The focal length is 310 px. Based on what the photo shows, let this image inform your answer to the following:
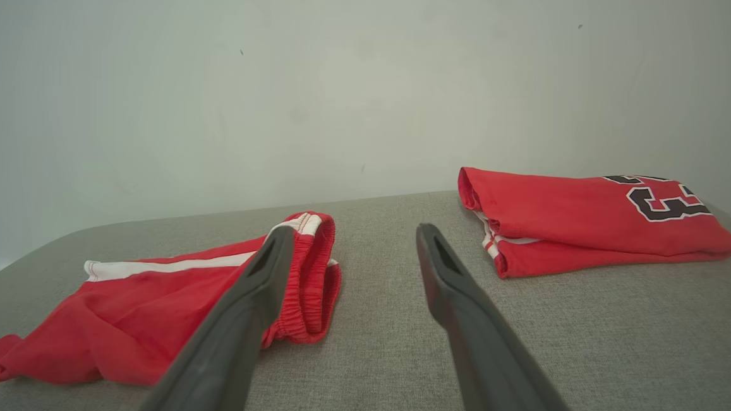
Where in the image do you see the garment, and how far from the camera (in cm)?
[151, 310], 22.0 cm

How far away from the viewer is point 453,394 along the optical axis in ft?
0.618

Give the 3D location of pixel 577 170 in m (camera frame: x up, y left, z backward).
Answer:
(0.063, -0.377, -0.548)

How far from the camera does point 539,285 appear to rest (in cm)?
24.8

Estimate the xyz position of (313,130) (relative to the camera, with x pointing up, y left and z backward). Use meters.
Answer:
(0.138, 0.096, -0.573)

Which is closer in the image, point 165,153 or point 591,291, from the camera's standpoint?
point 591,291

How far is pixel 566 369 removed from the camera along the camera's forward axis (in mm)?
189

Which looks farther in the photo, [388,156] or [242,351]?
[388,156]

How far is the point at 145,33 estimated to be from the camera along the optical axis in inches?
20.91

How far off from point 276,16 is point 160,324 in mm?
483

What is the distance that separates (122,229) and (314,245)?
0.430 m

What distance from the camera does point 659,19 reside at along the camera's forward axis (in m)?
0.437

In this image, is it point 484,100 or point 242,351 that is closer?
point 242,351

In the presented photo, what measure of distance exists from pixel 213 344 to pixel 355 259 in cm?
24.9

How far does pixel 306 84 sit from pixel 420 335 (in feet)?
1.507

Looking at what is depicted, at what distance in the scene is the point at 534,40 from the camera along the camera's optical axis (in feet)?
1.546

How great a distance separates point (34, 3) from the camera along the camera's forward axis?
1.725 ft

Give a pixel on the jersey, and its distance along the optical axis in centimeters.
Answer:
(580, 221), 27.2 centimeters

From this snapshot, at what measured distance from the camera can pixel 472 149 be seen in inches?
21.90
